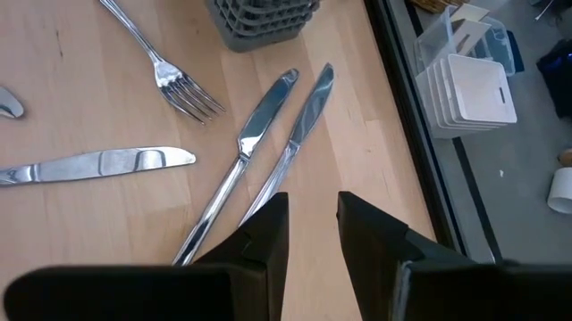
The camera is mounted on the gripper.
So in this frame, is the gripper off to the right or the left of the fork seen at [181, 90]?
Answer: right
if the knife seen at [273, 101] stays where it is, does the gripper have to go left to line up with it?
Answer: yes
Should the gripper be moved down or up in the picture so that it moves away from the knife seen at [273, 101]?
Answer: down
